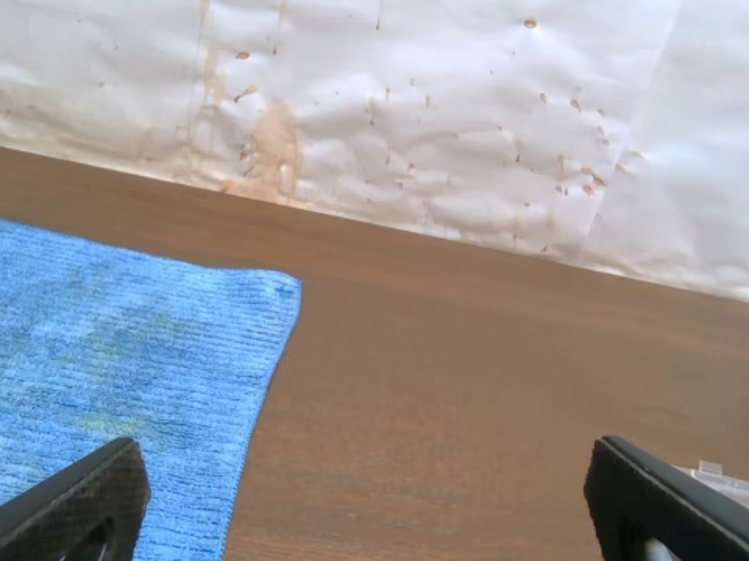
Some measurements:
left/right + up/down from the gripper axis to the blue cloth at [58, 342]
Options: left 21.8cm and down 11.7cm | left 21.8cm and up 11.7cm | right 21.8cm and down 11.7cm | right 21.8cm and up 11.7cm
left 21.8cm and down 11.7cm

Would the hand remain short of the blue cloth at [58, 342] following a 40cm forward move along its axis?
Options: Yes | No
No

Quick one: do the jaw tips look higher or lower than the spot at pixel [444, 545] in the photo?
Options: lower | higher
higher

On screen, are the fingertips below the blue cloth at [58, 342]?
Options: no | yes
yes

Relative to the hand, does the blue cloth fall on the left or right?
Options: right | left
left

